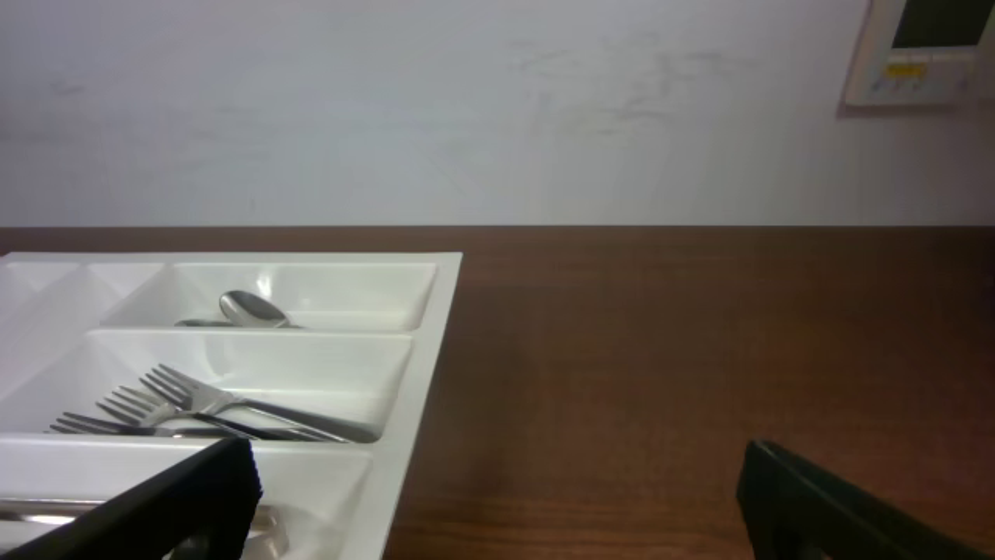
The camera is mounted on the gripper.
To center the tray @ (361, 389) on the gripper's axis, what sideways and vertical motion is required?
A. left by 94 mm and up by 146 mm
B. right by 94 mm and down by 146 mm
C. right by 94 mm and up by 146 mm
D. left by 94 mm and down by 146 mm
D. left by 94 mm and down by 146 mm
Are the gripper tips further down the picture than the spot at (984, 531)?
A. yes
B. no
B. no
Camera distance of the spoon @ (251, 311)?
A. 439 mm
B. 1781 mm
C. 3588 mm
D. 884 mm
A. 439 mm
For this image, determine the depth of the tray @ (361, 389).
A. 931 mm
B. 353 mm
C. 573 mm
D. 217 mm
B. 353 mm
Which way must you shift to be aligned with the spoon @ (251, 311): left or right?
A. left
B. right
A. left
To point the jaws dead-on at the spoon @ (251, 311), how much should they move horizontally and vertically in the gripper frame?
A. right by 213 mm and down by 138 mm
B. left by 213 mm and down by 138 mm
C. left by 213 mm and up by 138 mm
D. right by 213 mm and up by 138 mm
B. left by 213 mm and down by 138 mm
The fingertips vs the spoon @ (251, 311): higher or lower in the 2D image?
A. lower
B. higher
A. lower
